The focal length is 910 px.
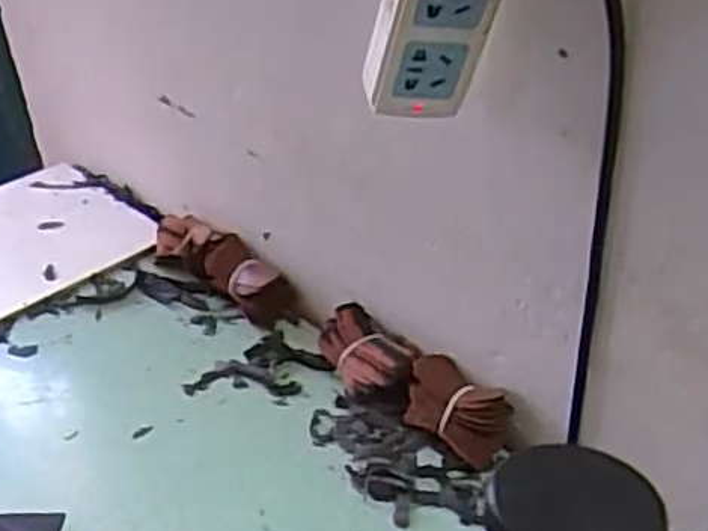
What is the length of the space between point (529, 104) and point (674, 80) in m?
0.071

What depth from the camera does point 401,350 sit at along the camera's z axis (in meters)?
0.693

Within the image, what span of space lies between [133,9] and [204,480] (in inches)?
22.21

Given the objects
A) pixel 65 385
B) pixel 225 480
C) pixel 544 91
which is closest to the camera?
pixel 544 91

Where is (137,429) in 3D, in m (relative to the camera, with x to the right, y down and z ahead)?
(-0.163, 0.124, 0.667)

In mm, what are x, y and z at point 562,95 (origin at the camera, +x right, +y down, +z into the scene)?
(109, -90, 534)

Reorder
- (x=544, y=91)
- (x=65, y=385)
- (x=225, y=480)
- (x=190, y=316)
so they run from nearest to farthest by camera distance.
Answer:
(x=544, y=91), (x=225, y=480), (x=65, y=385), (x=190, y=316)

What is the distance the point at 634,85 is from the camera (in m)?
0.511

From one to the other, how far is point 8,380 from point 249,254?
243 millimetres

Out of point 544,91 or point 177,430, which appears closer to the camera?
point 544,91

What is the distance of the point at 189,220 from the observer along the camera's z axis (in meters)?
0.851

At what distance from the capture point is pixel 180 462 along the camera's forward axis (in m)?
0.643

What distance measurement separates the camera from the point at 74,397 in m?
0.700

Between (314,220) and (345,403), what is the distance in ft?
0.505

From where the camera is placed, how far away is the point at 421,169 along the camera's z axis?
66.5 centimetres

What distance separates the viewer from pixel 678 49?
493 mm

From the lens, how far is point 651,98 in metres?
0.510

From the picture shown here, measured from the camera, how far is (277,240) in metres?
0.799

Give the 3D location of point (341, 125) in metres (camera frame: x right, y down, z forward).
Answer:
(-0.012, -0.099, 0.678)

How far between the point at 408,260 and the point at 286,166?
12.7 centimetres

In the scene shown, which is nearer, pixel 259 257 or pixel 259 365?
pixel 259 365

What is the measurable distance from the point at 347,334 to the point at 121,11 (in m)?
0.487

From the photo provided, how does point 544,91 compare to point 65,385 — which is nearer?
point 544,91
